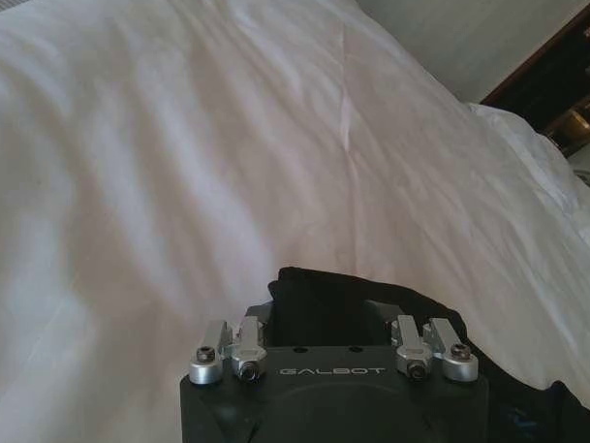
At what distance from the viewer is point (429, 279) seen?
350 mm

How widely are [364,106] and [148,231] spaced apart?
1.362 feet

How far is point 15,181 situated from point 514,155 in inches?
52.88

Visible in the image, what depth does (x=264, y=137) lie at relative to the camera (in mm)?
338

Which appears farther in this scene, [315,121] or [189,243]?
[315,121]

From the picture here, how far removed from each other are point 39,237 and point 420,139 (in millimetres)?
577

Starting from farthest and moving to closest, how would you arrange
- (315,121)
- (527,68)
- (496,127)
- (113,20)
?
1. (527,68)
2. (496,127)
3. (315,121)
4. (113,20)

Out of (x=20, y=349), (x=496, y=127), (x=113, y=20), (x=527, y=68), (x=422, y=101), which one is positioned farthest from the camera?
(x=527, y=68)

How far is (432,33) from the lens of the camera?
299.8cm

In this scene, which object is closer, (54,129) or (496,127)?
(54,129)

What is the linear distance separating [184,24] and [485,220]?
48.4 cm

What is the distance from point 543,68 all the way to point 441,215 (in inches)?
129.63

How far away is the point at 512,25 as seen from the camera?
115.35 inches

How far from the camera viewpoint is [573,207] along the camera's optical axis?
1.059m

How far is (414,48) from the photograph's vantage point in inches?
121.17

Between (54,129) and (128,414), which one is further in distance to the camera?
(54,129)

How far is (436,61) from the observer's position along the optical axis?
10.288 feet

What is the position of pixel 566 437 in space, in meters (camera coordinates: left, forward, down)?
(-0.249, 0.342, 0.198)

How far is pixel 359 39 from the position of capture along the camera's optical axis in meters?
0.805

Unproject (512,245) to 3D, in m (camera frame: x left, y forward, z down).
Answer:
(-0.336, 0.580, 0.037)

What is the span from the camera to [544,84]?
117.77 inches

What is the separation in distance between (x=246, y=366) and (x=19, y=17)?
0.288 meters

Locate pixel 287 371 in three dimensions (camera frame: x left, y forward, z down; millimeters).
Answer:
(3, 127, 50)
